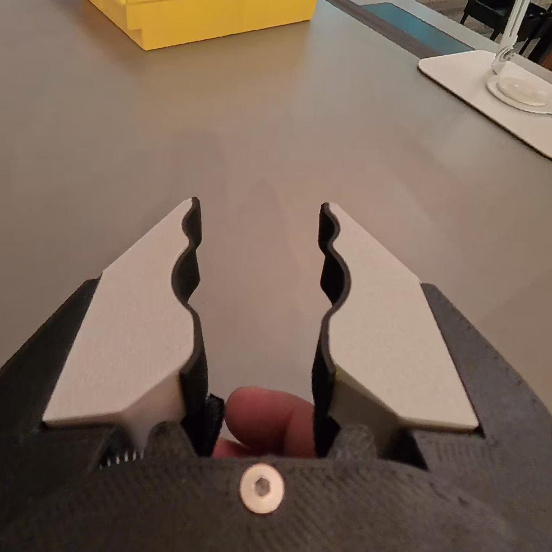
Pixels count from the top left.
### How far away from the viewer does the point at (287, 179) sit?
Approximately 30 cm

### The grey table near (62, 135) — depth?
Approximately 28 cm

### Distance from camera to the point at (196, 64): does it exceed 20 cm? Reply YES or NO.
YES

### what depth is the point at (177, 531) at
Approximately 5 cm

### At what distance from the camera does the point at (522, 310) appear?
Approximately 26 cm

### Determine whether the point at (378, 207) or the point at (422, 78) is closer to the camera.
The point at (378, 207)

